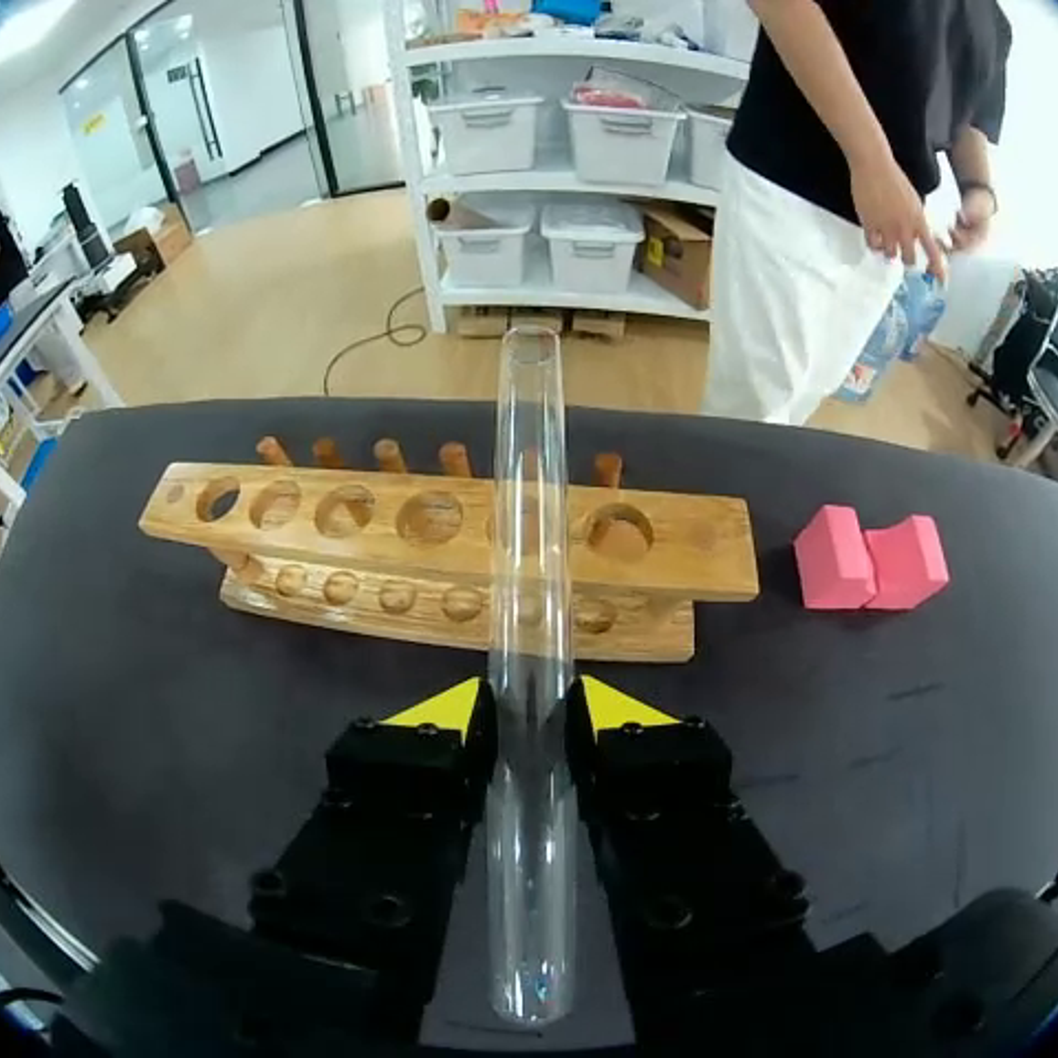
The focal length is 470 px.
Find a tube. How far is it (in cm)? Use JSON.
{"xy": [532, 805], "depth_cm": 9.4}
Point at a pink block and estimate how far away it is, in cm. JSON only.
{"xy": [834, 563], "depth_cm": 19.3}
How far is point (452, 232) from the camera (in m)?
1.184
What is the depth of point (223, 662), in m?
0.195
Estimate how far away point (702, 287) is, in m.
1.260
